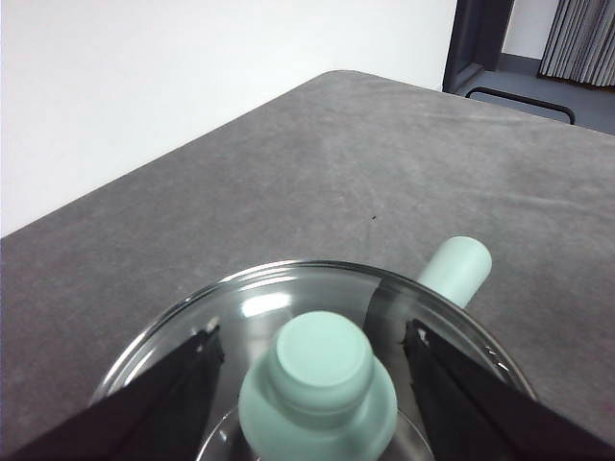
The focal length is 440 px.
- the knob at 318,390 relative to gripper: Right: 0.0 cm, down: 0.9 cm and back: 1.2 cm
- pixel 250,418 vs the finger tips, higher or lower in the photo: Lower
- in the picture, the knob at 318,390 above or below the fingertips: Below
